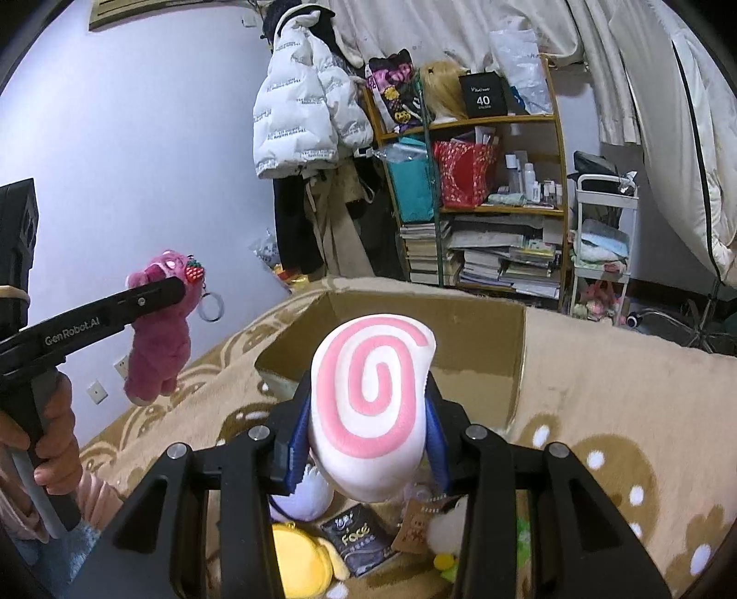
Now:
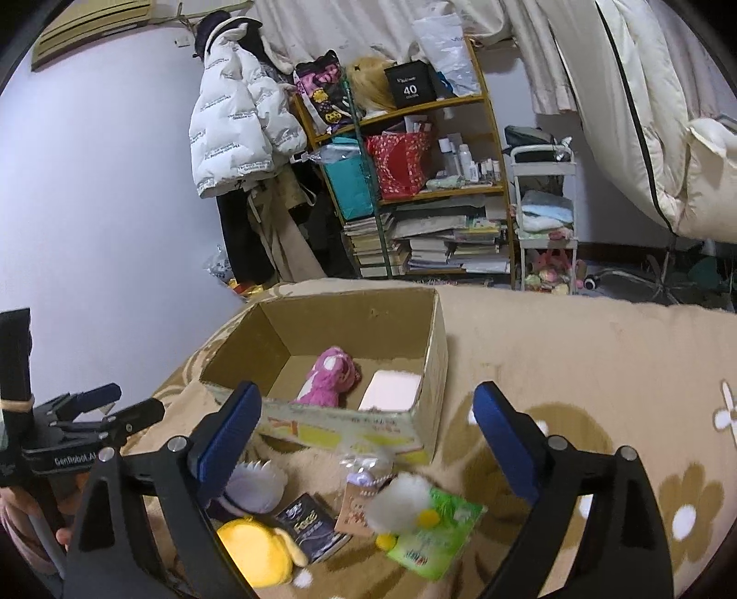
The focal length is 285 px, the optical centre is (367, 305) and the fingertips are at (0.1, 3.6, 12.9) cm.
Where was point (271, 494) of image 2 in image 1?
[320, 501]
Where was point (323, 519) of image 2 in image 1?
[376, 533]
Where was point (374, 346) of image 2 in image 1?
[444, 355]
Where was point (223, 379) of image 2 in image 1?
[281, 367]
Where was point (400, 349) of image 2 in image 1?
[471, 361]
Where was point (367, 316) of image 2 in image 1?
[447, 323]
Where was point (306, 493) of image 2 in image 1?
[359, 503]
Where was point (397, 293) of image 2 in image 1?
[484, 304]
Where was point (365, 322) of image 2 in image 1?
[443, 329]
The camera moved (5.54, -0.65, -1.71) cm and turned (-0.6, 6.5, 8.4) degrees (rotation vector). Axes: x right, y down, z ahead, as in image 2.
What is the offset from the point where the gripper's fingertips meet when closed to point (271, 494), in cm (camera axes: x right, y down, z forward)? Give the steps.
Same point in image 1: (320, 501)
Lens distortion: too large to triangulate
Estimated depth ≈ 21.9 cm
Right of the camera ≈ -9.2 cm
Down from the camera ≈ 18.1 cm
From the fingertips = (right, down, depth) − fingertips = (-9.2, 18.1, 21.9) − (0.1, 3.6, 12.9) = (-9.3, 14.5, 9.0) cm
Would the fingertips close on that exact spot? no
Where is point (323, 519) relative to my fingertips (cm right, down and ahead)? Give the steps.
Same point in image 1: (376, 533)
Lens distortion: too large to triangulate
Estimated depth ≈ 20.6 cm
Right of the camera ≈ -4.1 cm
Down from the camera ≈ 19.7 cm
From the fingertips = (right, down, depth) − fingertips = (-4.1, 19.7, 20.6) − (0.1, 3.6, 12.9) = (-4.2, 16.1, 7.7) cm
Would the fingertips close on that exact spot? no
